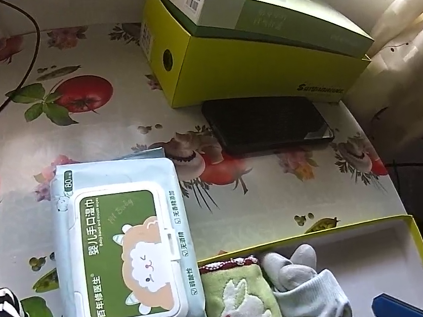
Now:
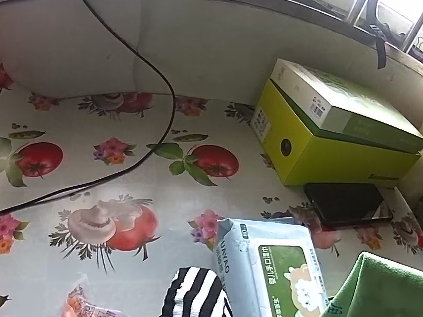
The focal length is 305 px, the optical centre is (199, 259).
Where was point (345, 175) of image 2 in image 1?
[260, 87]
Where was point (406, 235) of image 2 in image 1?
[354, 160]
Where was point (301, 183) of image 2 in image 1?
[196, 102]
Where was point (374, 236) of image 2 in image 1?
[306, 162]
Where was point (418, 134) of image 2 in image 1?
[363, 33]
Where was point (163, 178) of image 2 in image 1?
[15, 129]
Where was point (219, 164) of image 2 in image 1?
[85, 97]
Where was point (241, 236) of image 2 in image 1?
[63, 188]
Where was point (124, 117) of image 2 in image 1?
out of view
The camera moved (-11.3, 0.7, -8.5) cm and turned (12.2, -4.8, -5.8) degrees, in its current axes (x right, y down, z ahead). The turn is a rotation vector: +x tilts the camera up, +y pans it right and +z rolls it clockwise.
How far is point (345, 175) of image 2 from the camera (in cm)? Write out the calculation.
Match in image 1: (260, 87)
Lens distortion: too large to triangulate
Depth by eye ≈ 42.6 cm
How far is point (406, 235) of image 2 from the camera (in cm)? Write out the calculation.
Match in image 1: (354, 160)
Lens distortion: too large to triangulate
Depth by eye ≈ 43.8 cm
